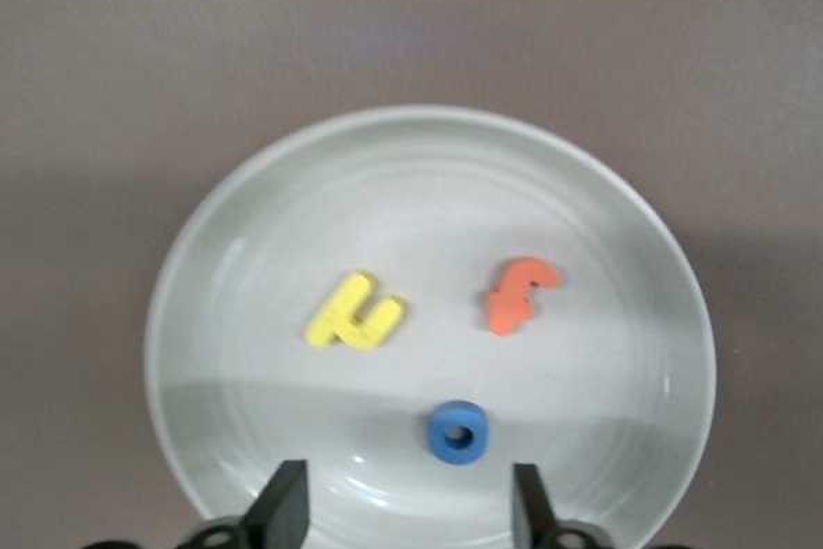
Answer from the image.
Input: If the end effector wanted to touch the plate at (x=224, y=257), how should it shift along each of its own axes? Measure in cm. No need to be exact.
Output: left: 7 cm, up: 7 cm and forward: 3 cm
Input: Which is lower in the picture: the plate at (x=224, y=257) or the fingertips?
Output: the fingertips
